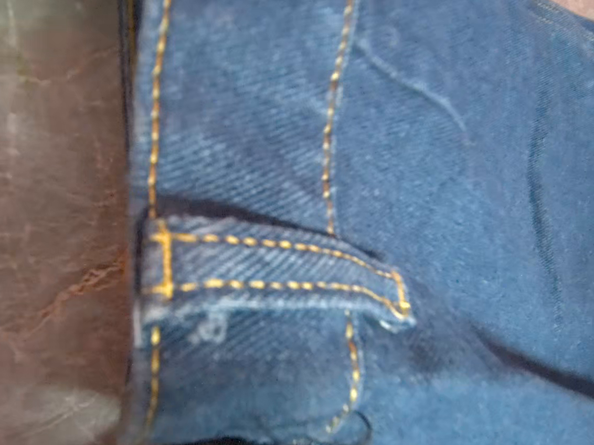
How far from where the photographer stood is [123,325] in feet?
0.293

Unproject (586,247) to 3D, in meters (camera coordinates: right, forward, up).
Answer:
(0.159, 0.247, -0.015)

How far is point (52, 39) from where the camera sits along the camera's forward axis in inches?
3.27

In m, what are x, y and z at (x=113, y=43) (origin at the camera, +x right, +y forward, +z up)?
(-0.050, 0.091, 0.046)

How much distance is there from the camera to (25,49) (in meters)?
0.079

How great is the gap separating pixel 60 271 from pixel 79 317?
0.50 inches

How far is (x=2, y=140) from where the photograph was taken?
2.92 inches

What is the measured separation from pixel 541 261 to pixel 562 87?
0.386ft

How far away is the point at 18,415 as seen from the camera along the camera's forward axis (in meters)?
0.071

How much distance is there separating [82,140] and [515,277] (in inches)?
7.61

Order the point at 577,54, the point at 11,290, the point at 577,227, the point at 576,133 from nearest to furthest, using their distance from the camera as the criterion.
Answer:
the point at 11,290, the point at 577,227, the point at 576,133, the point at 577,54

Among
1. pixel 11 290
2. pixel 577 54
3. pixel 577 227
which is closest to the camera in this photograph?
pixel 11 290

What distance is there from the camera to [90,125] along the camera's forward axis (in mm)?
87

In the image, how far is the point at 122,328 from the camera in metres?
0.089

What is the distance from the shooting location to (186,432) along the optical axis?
7.3 centimetres

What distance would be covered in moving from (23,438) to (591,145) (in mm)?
339

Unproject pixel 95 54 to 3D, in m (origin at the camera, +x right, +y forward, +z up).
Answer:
(-0.054, 0.089, 0.043)

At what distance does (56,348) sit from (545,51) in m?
0.294

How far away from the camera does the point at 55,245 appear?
0.262 ft

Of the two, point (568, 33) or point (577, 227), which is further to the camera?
point (568, 33)

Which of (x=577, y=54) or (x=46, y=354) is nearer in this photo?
(x=46, y=354)

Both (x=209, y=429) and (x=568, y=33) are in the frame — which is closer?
(x=209, y=429)

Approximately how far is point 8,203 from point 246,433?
0.078 m
